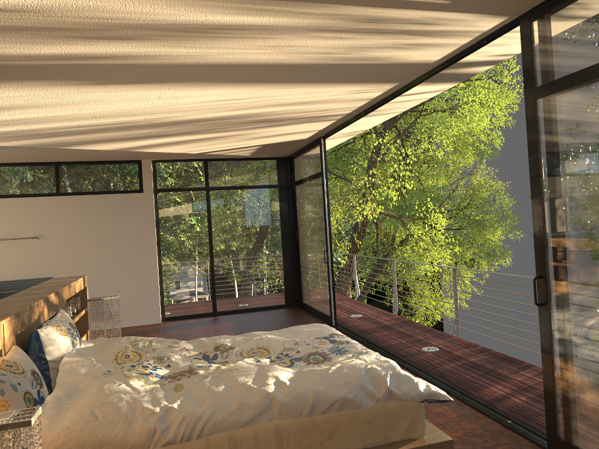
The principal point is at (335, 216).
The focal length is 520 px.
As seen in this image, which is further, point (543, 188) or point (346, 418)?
point (543, 188)

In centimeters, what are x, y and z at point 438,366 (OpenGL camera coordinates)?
(93, -135, -467)

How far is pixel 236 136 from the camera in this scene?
5.21 m

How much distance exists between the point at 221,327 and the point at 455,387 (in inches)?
159

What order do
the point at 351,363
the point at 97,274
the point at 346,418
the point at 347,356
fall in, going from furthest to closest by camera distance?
the point at 97,274 → the point at 347,356 → the point at 351,363 → the point at 346,418

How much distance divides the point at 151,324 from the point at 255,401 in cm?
590

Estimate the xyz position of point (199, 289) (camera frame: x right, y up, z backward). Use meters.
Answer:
(-2.13, -1.13, -8.09)

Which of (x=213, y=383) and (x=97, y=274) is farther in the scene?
(x=97, y=274)

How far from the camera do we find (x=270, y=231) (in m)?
8.46

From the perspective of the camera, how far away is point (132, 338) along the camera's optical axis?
3.30 m

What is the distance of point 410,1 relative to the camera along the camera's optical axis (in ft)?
7.60

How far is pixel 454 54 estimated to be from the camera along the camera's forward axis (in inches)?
141

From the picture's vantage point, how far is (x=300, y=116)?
479cm

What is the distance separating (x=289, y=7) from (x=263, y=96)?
1582mm

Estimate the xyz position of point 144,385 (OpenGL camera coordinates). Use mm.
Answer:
(-939, -827, -2532)

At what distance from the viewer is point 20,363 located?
7.96 feet

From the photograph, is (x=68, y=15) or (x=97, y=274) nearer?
(x=68, y=15)

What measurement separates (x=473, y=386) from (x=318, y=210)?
3.62m

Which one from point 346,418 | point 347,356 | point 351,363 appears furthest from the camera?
point 347,356

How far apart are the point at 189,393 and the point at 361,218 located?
7.93 m

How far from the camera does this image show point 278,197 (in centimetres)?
852

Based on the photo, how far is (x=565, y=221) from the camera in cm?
271

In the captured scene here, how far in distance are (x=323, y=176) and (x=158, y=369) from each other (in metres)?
4.25
